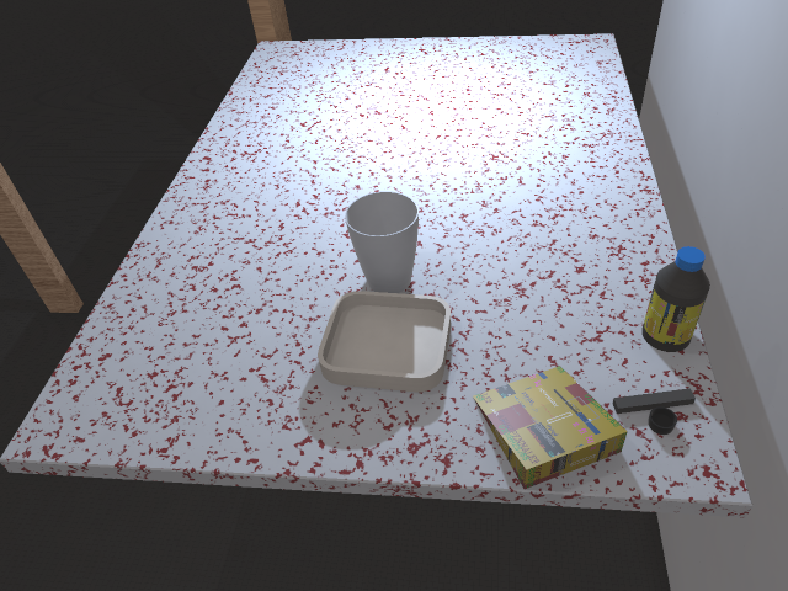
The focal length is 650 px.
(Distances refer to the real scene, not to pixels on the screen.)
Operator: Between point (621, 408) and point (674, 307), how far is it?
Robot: 0.14 metres
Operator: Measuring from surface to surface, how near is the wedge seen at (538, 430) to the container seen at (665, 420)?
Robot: 0.05 metres
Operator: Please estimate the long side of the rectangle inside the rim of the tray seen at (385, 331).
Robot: 0.15 metres
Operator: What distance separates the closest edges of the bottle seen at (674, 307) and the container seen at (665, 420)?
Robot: 0.10 metres
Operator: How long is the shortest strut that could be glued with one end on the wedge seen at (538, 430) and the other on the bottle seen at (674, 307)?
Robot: 0.12 metres
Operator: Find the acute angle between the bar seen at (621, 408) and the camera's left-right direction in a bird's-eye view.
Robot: 5 deg
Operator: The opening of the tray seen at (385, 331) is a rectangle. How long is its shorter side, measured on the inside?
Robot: 0.13 metres
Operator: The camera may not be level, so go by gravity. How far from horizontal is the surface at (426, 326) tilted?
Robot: 0 deg
